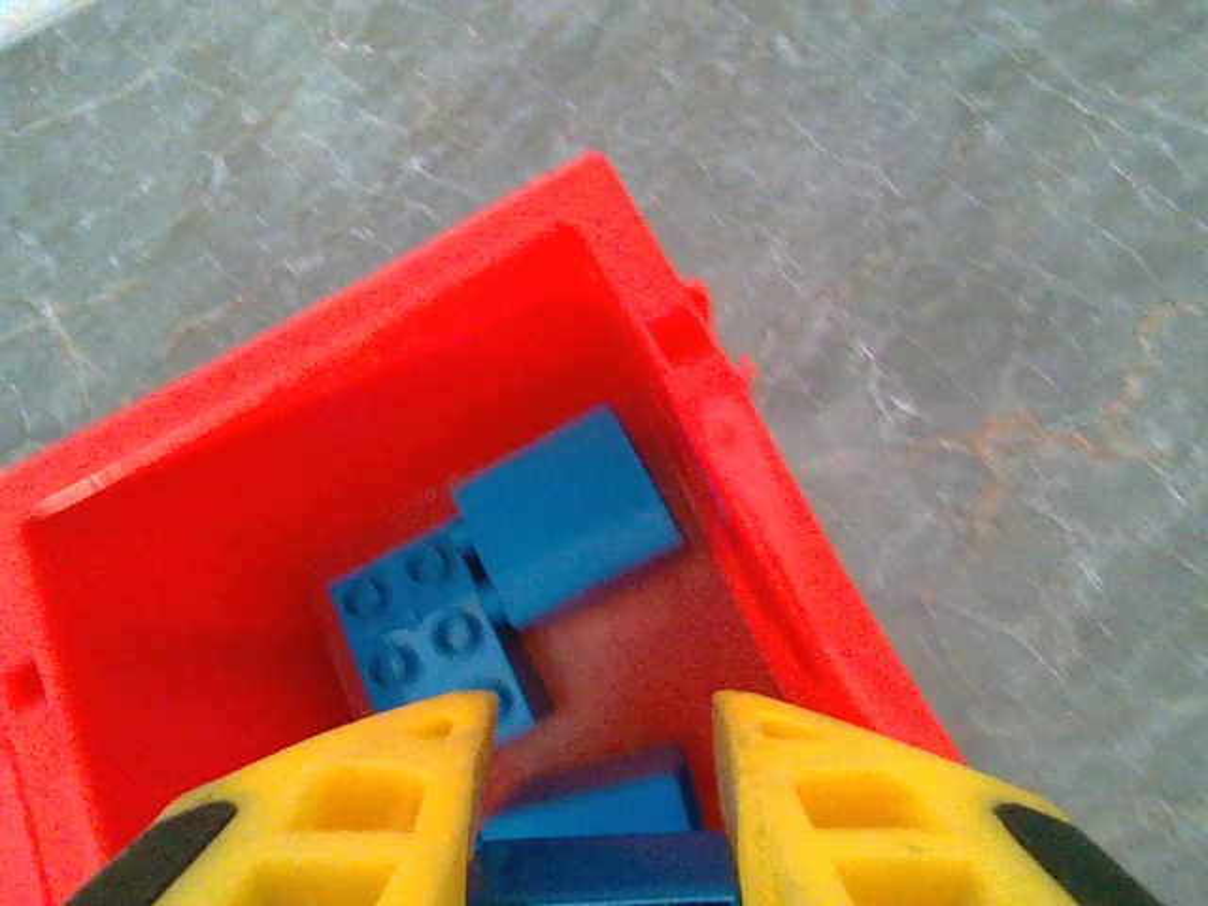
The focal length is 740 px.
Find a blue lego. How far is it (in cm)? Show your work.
Location: (569, 514)
Edge pixels: (482, 560), (645, 473)
Size in pixels = sqrt((645 - 482)^2 + (560 - 473)^2) = 185 px
Real size ≈ 3.7 cm
Distance from the camera = focal length * real size / size in pixels = 740 * 3.7 / 185 = 14.8 cm
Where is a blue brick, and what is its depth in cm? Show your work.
Location: (421, 637)
Edge pixels: (367, 690), (491, 623)
Size in pixels = sqrt((491 - 367)^2 + (690 - 623)^2) = 141 px
Real size ≈ 3.1 cm
Distance from the camera = focal length * real size / size in pixels = 740 * 3.1 / 141 = 16.3 cm
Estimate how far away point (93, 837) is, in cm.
10.4
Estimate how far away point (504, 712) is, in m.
0.082
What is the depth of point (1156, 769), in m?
0.152
